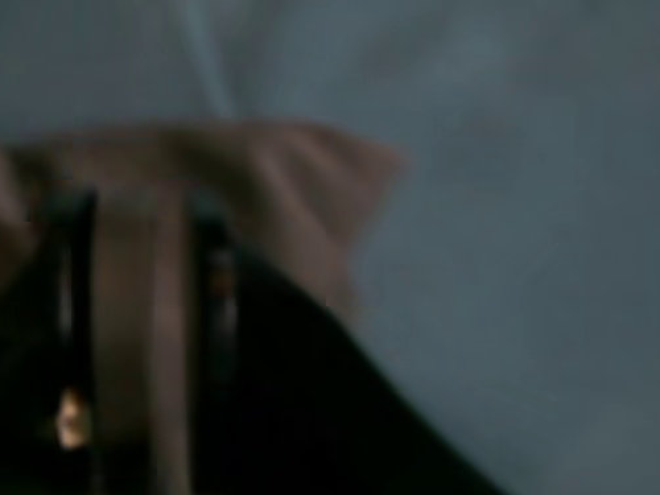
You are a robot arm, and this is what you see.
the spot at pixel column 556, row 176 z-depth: 0.213 m.
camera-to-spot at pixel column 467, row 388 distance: 0.202 m.
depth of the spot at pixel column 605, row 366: 0.204 m.
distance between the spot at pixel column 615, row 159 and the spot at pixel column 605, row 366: 0.055 m.
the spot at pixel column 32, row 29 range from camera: 0.225 m.
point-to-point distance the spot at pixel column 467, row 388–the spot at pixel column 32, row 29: 0.172 m.
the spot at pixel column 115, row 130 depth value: 0.217 m.
